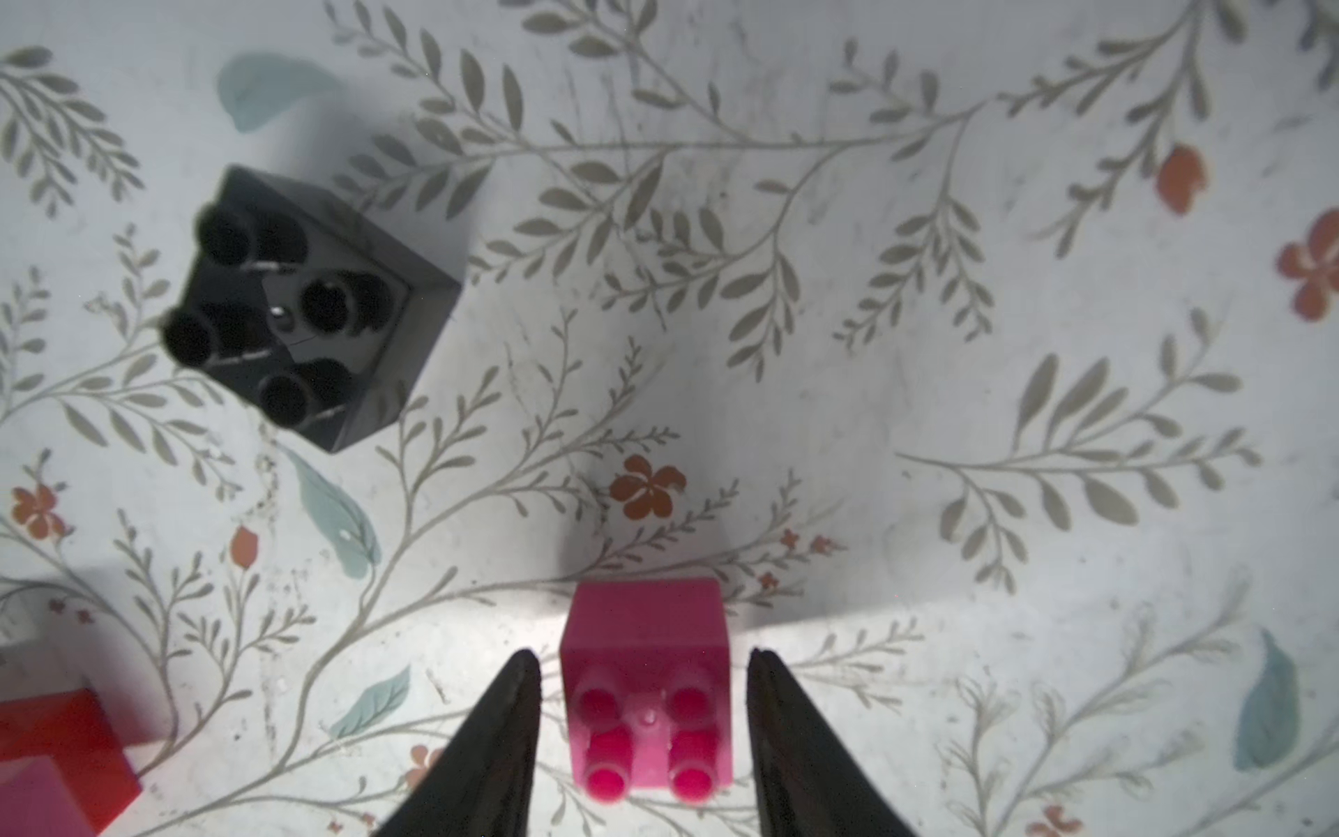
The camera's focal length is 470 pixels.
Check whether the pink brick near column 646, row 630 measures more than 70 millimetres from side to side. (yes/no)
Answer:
no
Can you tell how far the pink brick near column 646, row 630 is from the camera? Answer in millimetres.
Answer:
89
